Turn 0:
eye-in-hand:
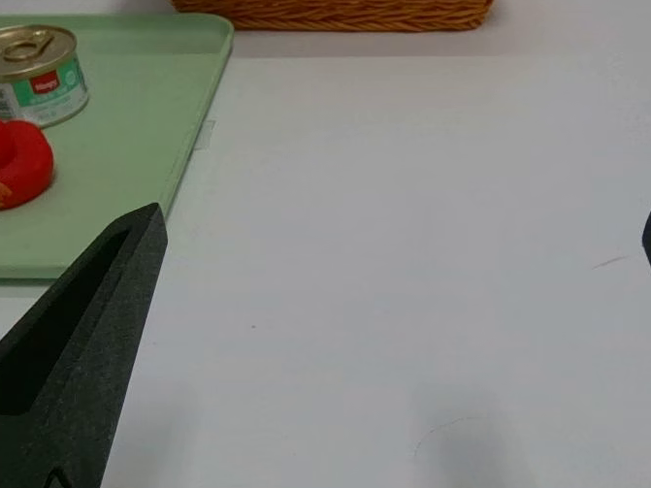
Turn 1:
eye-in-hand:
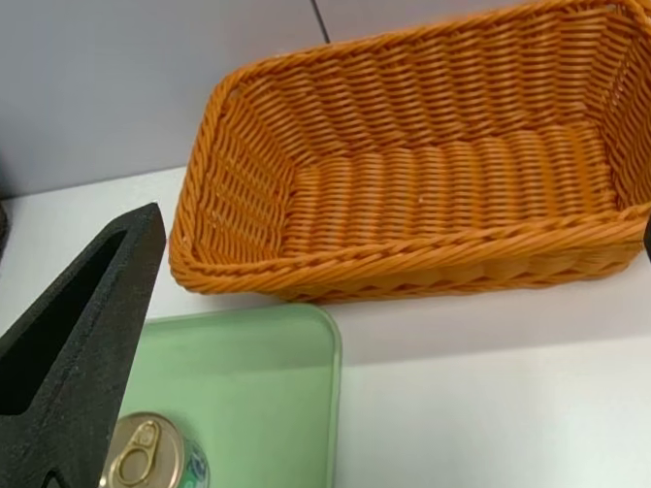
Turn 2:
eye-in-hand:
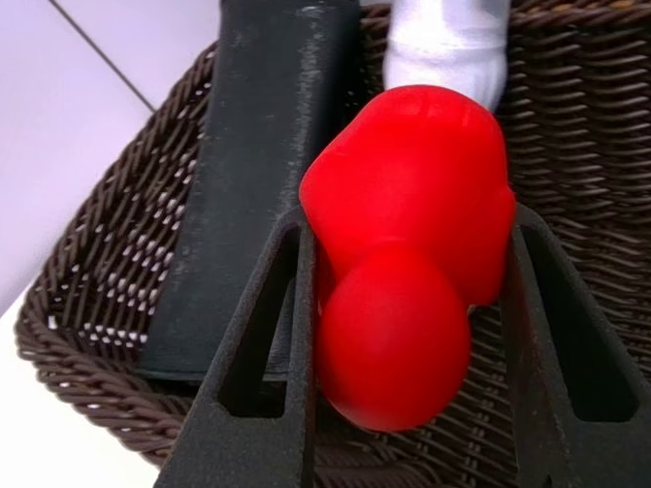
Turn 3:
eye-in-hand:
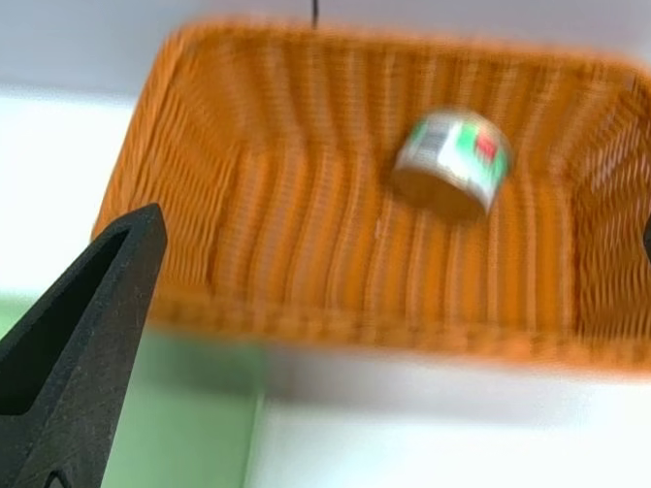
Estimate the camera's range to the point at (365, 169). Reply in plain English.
Roughly 16.7 in from the viewpoint.
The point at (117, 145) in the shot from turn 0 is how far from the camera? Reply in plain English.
It's about 13.6 in away.
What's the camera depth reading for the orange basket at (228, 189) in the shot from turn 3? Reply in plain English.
Approximately 16.3 in.
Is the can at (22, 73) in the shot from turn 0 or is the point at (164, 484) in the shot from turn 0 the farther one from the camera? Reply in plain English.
It's the can at (22, 73) in the shot from turn 0.
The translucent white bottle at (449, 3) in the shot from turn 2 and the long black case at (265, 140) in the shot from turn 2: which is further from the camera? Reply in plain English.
The long black case is the farther one.
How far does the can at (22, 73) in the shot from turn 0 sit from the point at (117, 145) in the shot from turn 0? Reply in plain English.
That's roughly 2.4 in.
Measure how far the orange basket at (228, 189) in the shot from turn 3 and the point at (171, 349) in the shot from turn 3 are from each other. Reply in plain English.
Approximately 4.3 in.
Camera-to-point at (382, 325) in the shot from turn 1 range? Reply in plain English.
15.9 in or so.
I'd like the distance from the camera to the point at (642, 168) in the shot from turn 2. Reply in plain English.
Depth: 9.3 in.
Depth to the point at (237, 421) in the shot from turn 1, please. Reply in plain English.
Close to 15.2 in.
